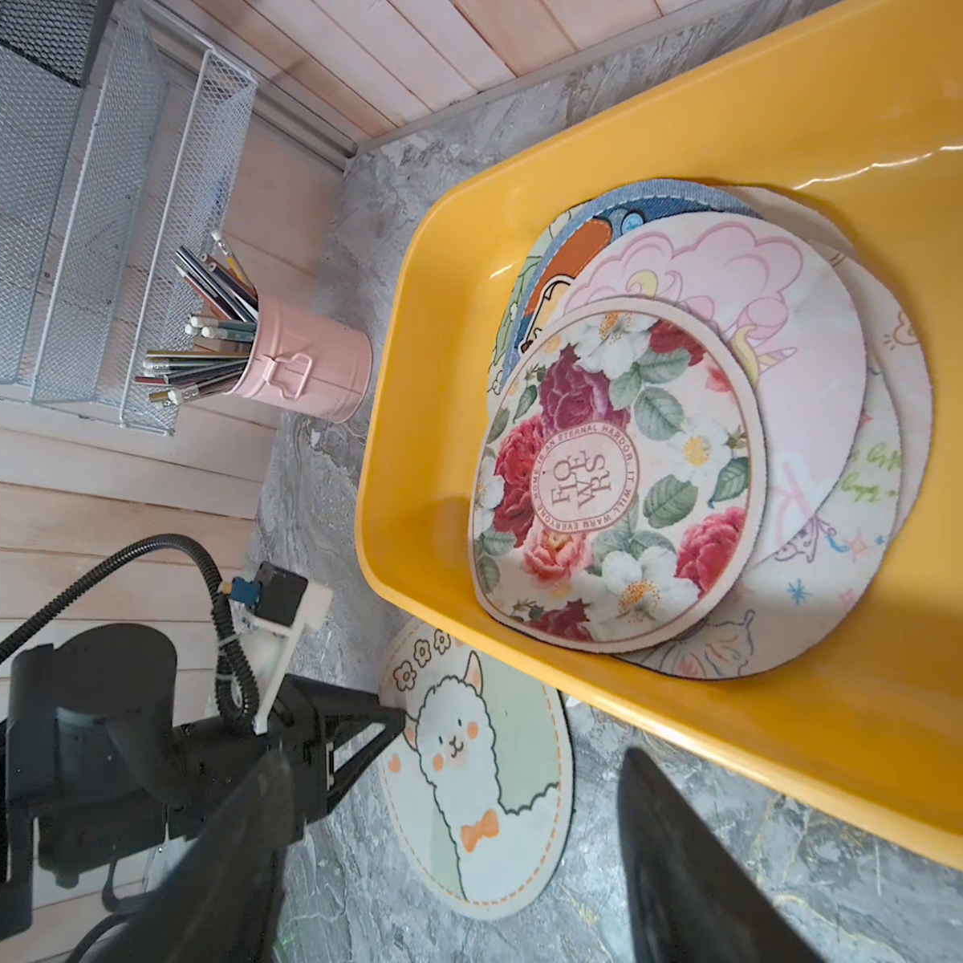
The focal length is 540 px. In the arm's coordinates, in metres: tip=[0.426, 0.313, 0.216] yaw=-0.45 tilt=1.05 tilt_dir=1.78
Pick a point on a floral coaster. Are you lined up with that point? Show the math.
Floral coaster: pixel (619, 489)
Going straight down, the gripper lands at: (775, 717)
Error right in the picture ≈ -0.064 m
Error up in the picture ≈ 0.095 m
Picture right, in the arm's axes = (cos(yaw), sin(yaw)) = (cos(-0.45), sin(-0.45)) = (0.900, -0.435)
Picture up, in the arm's axes = (-sin(yaw), cos(yaw)) = (0.435, 0.900)
Move = error right × picture right + error up × picture up = -0.064 × (0.900, -0.435) + 0.095 × (0.435, 0.900) = (-0.016, 0.113) m
Target = tip + move = (0.426, 0.313) + (-0.016, 0.113) = (0.410, 0.426) m
Distance to move = √((-0.016)² + 0.113²) = 0.114 m
Lined up (within 0.02 m)? 0.114 ≥ 0.02, so no
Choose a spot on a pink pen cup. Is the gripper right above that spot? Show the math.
Pink pen cup: pixel (309, 363)
Going straight down, the gripper lands at: (775, 717)
Error right in the picture ≈ -0.333 m
Error up in the picture ≈ 0.249 m
Picture right, in the arm's axes = (cos(yaw), sin(yaw)) = (cos(-0.45), sin(-0.45)) = (0.900, -0.435)
Picture up, in the arm's axes = (-sin(yaw), cos(yaw)) = (0.435, 0.900)
Move = error right × picture right + error up × picture up = -0.333 × (0.900, -0.435) + 0.249 × (0.435, 0.900) = (-0.191, 0.369) m
Target = tip + move = (0.426, 0.313) + (-0.191, 0.369) = (0.235, 0.682) m
Distance to move = √((-0.191)² + 0.369²) = 0.416 m
Lined up (within 0.02 m)? 0.416 ≥ 0.02, so no
